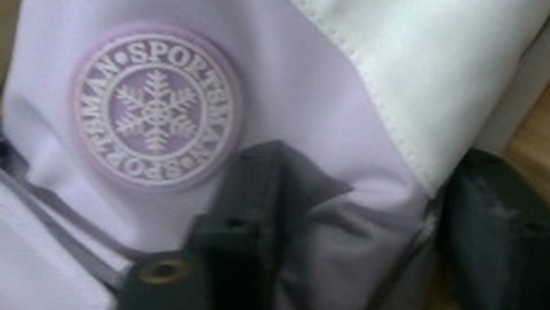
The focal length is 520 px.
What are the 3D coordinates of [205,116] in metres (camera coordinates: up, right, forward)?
(0.007, -0.013, 0.098)

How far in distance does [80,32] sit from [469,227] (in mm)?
76

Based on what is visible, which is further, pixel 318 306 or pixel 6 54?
pixel 6 54

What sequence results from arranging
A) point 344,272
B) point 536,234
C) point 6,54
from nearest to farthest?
point 536,234 → point 344,272 → point 6,54

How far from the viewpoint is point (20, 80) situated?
0.116 meters

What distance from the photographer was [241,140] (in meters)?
0.100

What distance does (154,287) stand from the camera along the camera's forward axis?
2.73 inches

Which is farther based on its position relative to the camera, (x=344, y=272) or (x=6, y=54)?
(x=6, y=54)

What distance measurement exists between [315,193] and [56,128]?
5.3 cm

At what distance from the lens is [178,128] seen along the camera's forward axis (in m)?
0.099

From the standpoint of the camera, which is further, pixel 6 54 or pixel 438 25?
pixel 6 54

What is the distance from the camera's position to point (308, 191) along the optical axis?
9.6 centimetres

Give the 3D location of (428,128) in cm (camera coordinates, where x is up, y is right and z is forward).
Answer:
(0.4, 2.6, 8.6)

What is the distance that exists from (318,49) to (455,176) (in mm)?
33

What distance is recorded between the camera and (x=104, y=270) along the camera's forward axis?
0.103 metres

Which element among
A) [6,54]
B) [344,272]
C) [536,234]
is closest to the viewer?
[536,234]

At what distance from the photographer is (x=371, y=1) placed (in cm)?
9.1

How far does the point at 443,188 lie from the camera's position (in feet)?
0.295

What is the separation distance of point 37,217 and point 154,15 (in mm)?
50

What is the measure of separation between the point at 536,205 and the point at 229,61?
2.25 inches

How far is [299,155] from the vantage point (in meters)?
0.097

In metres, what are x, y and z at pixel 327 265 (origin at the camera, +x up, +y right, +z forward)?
(-0.019, 0.009, 0.088)

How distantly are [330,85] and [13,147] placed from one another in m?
0.083
